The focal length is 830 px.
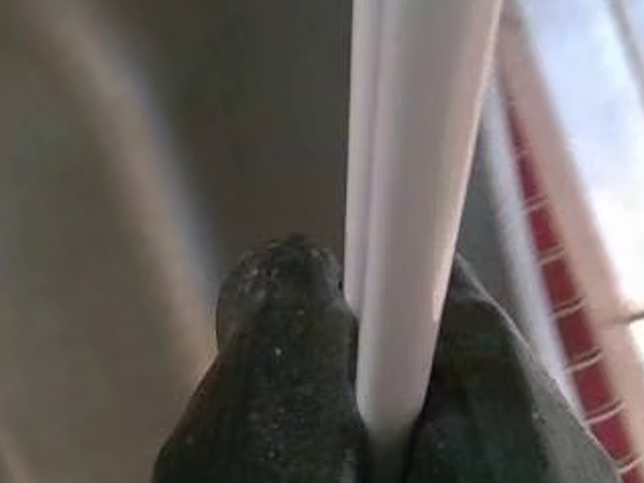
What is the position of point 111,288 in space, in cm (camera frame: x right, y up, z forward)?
(-8.5, -1.8, 32.4)

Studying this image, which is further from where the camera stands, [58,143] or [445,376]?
[58,143]

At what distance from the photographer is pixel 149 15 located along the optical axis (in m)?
0.31

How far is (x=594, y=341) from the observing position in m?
0.32

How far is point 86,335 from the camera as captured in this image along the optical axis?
1.015 feet

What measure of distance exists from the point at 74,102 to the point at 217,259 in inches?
3.35

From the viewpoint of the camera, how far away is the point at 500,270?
273mm

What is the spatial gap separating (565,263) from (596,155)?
0.203 feet

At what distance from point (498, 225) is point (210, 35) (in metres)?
0.13

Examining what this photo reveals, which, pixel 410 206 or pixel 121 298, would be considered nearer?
pixel 410 206

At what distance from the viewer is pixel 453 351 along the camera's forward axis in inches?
2.73

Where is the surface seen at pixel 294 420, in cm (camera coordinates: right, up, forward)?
(-0.2, -1.3, 6.2)

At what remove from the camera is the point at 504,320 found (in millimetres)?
73

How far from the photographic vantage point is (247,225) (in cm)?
31.9

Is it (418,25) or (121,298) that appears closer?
(418,25)

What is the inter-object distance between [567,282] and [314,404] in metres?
0.27

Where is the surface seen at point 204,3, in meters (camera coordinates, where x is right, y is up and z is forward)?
(-0.045, 0.091, 0.307)

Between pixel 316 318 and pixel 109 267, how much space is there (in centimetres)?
26.8

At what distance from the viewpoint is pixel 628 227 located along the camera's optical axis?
13.87 inches

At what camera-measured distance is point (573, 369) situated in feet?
0.97

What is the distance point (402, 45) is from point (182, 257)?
283 mm
